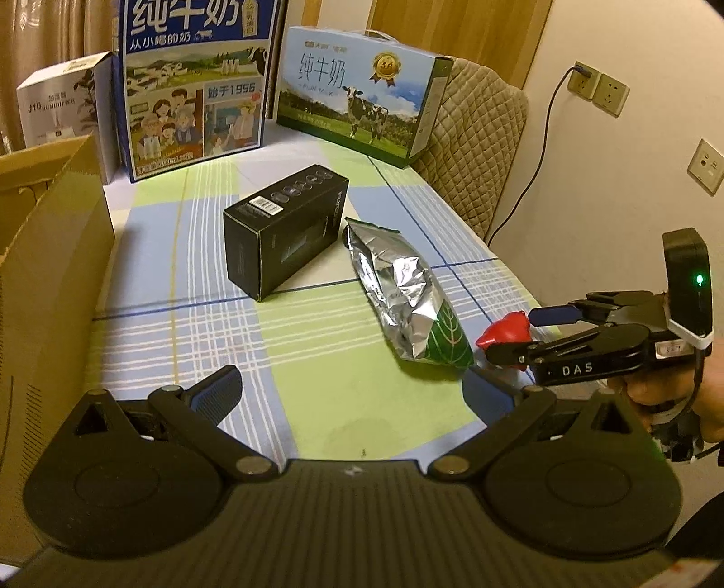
**What's the camera depth reading for point (252,434) (centimetres)? Don't use digits.**
Twenty-one centimetres

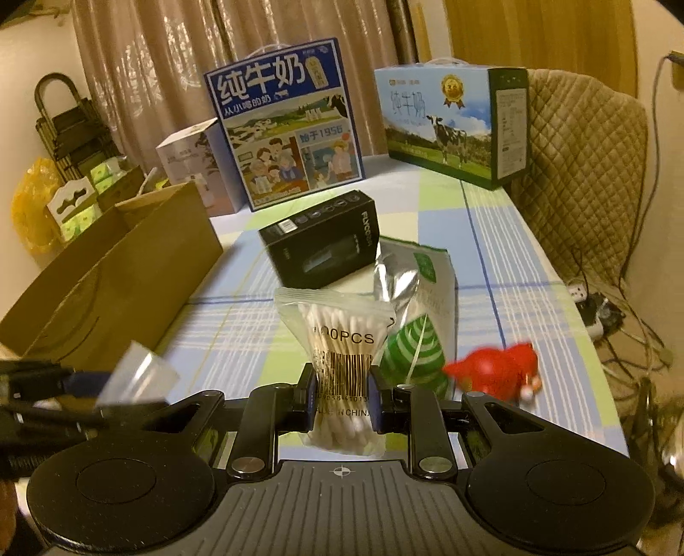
**What's the camera depth reading for point (168,64) (centimetres)? Don't use digits.**
One hundred twenty centimetres

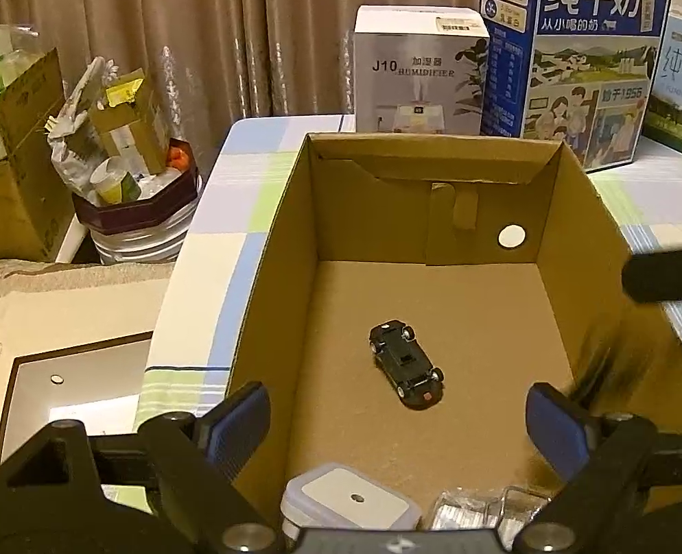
**What's the camera depth reading for point (57,212) (centimetres)? Don't use digits.**
One hundred seven centimetres

